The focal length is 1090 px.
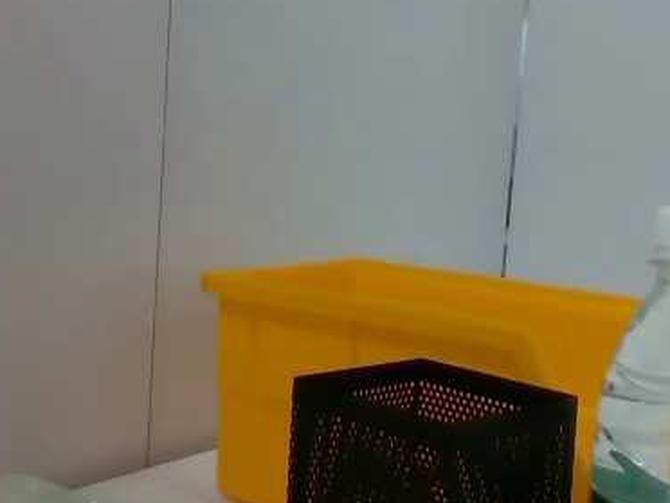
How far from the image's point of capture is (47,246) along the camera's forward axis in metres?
0.554

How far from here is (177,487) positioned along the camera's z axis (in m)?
0.583

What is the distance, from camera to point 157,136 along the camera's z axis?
60.6 centimetres

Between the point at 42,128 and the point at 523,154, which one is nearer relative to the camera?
the point at 42,128

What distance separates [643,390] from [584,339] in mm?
241

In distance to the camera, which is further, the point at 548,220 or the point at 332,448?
the point at 548,220

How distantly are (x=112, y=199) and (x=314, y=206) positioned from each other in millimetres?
176

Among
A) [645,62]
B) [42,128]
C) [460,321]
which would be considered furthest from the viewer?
[645,62]

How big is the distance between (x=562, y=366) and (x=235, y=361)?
0.550 ft

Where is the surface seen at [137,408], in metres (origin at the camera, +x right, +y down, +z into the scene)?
(-0.112, 0.089, 0.619)

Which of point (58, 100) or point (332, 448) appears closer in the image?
point (332, 448)

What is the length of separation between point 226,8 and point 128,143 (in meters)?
0.108

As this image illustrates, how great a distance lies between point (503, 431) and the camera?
13.47 inches

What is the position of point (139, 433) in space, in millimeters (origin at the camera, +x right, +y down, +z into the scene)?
(-111, 104, 622)

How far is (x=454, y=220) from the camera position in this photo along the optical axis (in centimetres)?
86.5

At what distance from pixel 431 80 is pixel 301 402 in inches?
19.13

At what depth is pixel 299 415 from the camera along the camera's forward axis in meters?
0.372

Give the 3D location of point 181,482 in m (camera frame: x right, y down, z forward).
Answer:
(-0.083, 0.125, 0.590)

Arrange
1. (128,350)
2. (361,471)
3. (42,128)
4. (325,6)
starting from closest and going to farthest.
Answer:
(361,471)
(42,128)
(128,350)
(325,6)

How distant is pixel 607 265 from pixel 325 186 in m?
0.270

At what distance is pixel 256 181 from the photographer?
2.222 feet

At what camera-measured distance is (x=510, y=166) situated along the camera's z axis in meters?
0.920

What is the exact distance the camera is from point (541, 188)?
35.59 inches
